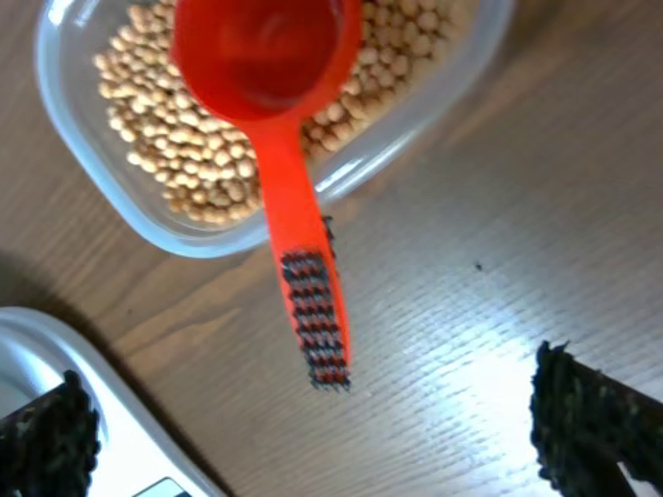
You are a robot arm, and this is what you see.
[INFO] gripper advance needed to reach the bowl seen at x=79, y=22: 11.2 centimeters
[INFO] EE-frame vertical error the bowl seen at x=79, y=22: 7.8 centimeters up
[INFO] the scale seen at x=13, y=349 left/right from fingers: 17.3 centimeters to the left
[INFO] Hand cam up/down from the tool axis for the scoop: Up
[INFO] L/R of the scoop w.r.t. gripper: Left
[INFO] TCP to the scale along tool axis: 14.5 centimeters
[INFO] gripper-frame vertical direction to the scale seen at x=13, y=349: Down
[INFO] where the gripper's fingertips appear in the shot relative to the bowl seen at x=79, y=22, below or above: Below
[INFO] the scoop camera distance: 16.3 centimeters
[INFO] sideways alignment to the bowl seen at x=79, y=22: 8.2 centimeters to the left
